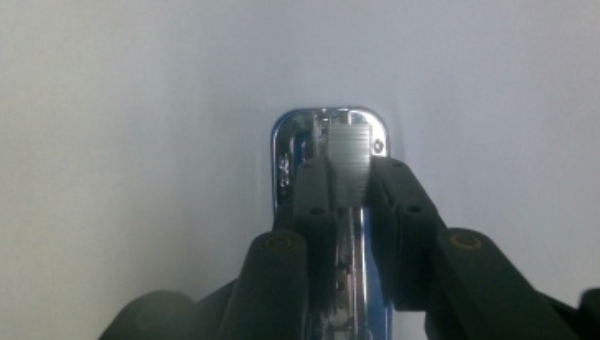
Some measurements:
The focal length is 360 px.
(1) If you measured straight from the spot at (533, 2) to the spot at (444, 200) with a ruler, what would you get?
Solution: ~111mm
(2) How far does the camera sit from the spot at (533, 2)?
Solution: ~174mm
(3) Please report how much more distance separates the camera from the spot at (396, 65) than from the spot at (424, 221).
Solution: ~106mm
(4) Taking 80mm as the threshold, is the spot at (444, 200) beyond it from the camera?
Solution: yes
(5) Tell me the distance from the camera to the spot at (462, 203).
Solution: ~173mm
